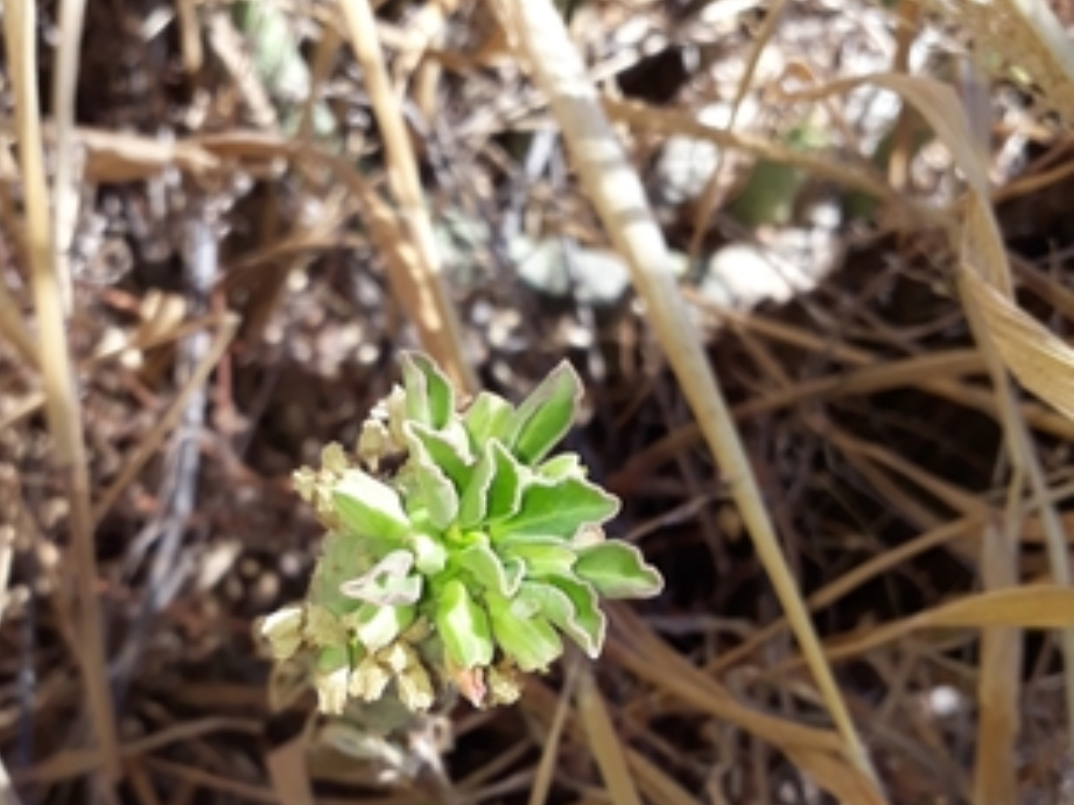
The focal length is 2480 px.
- distance from camera to the green leaf located at (557, 509): 24cm
- 3D distance between the green leaf located at (557, 509) and the leaf rosette located at (456, 547): 1cm
- depth at the leaf rosette: 24cm
- the surface at (397, 544) depth estimate: 24cm
